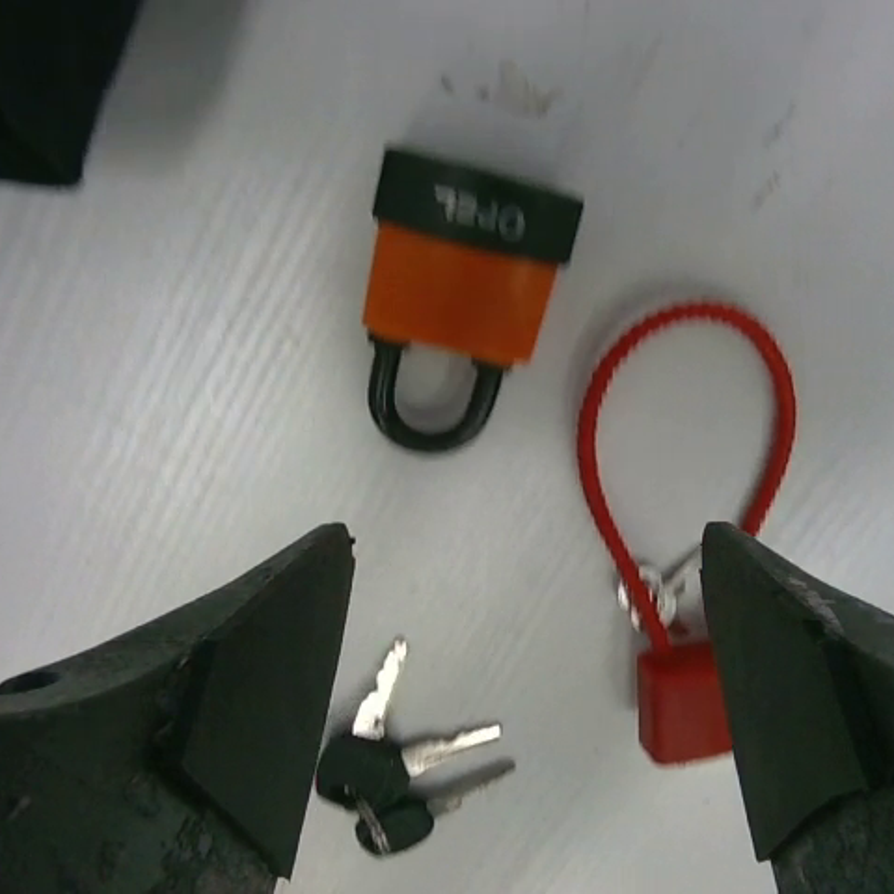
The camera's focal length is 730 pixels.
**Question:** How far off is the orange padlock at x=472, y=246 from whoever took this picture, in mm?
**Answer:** Close to 163 millimetres.

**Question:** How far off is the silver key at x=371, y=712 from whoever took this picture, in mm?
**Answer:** Close to 219 millimetres.

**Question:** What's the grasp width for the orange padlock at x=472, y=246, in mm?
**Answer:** Just about 41 millimetres.

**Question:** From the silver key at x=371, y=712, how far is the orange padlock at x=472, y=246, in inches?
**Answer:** It comes to 5.6 inches.

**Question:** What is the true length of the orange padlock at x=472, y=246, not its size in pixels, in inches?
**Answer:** Probably 2.8 inches.

